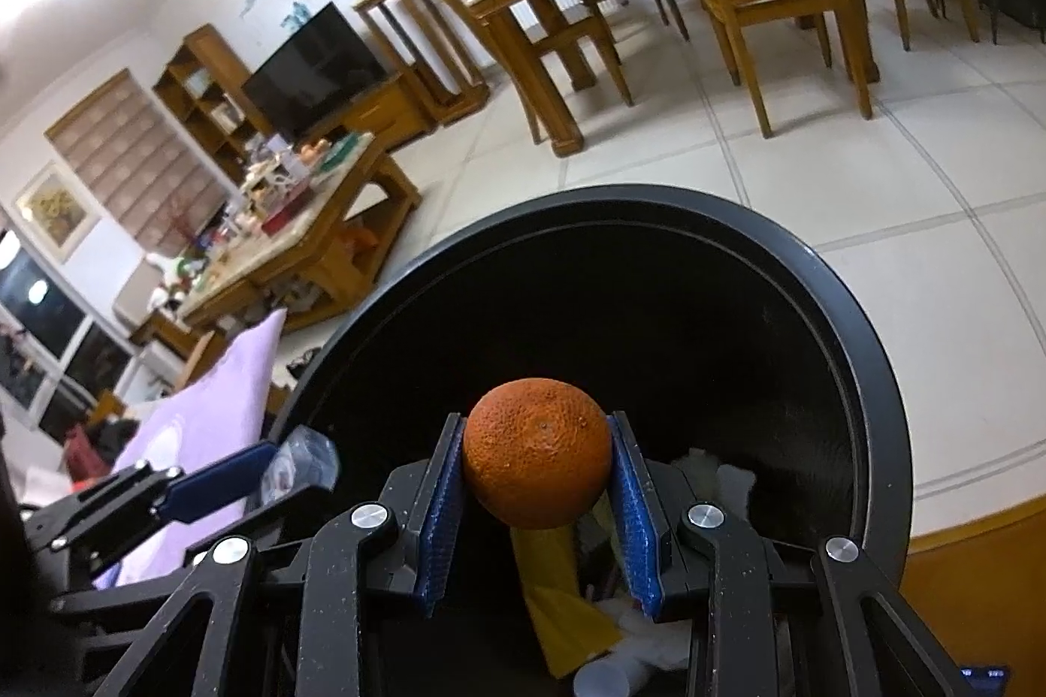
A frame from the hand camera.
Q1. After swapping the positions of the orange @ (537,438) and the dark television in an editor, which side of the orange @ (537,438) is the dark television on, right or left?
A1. right

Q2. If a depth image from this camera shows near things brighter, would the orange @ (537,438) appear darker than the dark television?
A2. no

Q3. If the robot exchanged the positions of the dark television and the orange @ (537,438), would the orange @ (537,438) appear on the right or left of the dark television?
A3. left

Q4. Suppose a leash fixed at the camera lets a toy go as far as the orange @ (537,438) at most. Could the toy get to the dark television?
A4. no

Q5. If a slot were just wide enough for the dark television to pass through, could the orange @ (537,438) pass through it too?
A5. yes

